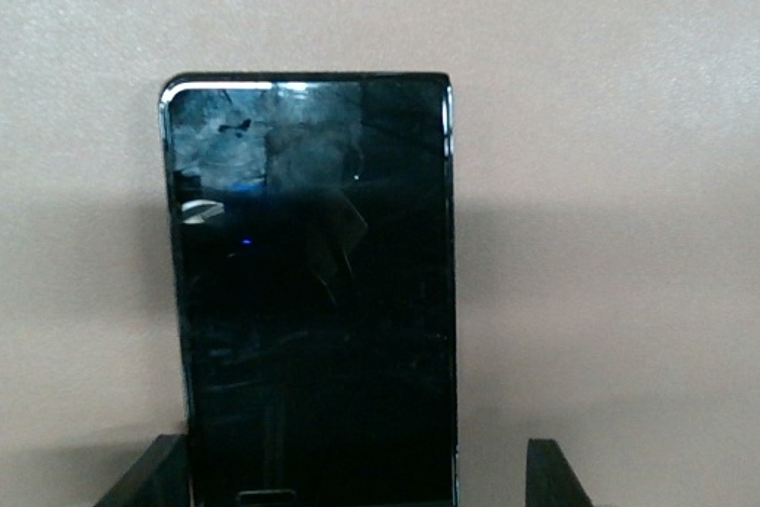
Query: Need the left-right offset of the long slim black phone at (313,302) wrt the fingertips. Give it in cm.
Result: 0.9 centimeters left
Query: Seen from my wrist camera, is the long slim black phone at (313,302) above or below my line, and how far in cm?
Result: 4.8 centimeters up
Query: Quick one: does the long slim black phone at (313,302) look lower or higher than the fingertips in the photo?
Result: higher
